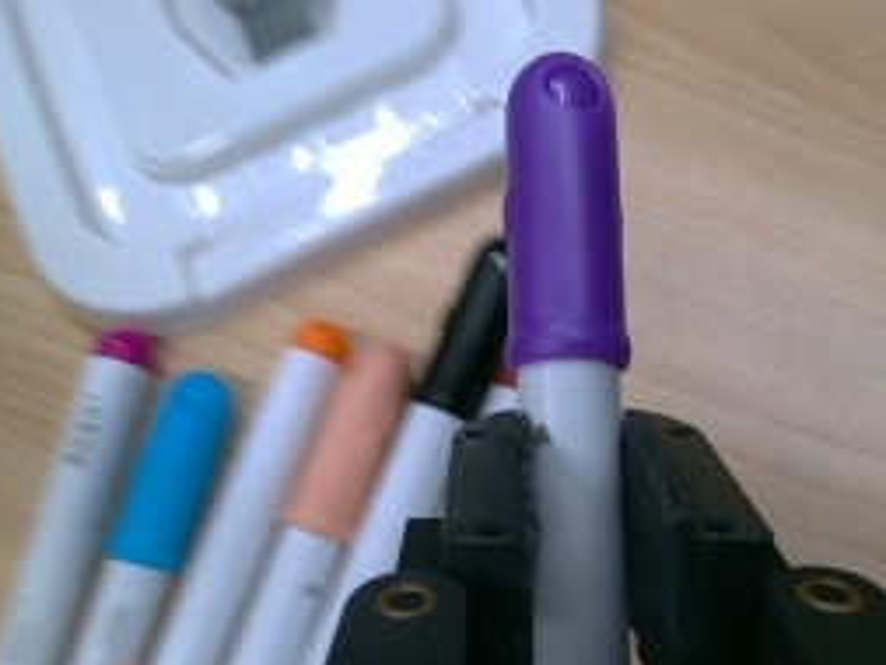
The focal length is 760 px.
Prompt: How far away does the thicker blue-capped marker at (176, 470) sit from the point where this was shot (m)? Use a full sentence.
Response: The distance from the camera to the thicker blue-capped marker at (176, 470) is 0.177 m.

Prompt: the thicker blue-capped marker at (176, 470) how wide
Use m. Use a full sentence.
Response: Width-wise, the thicker blue-capped marker at (176, 470) comes in at 0.017 m.

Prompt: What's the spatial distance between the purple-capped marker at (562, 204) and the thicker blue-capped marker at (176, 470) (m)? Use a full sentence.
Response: The vector from the purple-capped marker at (562, 204) to the thicker blue-capped marker at (176, 470) has a length of 0.121 m.

